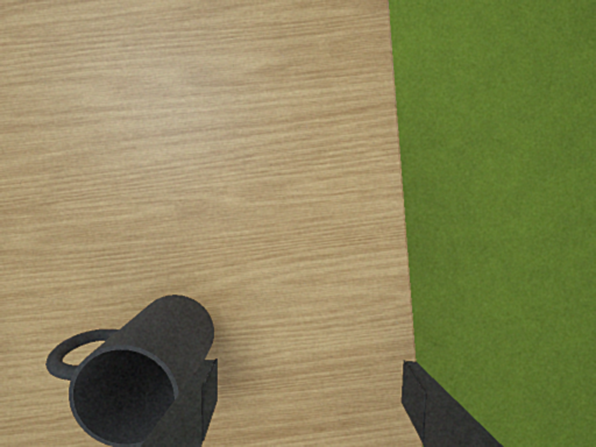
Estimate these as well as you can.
Going by depth from the camera, is the spot at <547, 300> the nearer one relative to the mug at <130, 380>?

Nope

How far does the spot at <568, 387> lie from the point of view of this shot? Round it.

About 122cm

Could you work out the distance between the spot at <356, 158> and the mug at <130, 380>? Round it.

About 26cm

what depth is the spot at <100, 236> at
Round it.

About 32cm

Measure the spot at <314, 167> to the spot at <547, 300>, straight line. Round it.

About 123cm

depth from camera for the spot at <356, 158>
Round it.

About 31cm

Find the distance between the spot at <100, 236> and the spot at <568, 387>. Round it.

About 152cm

How far is the spot at <314, 167> from where the picture was taken? Round it.

About 31cm

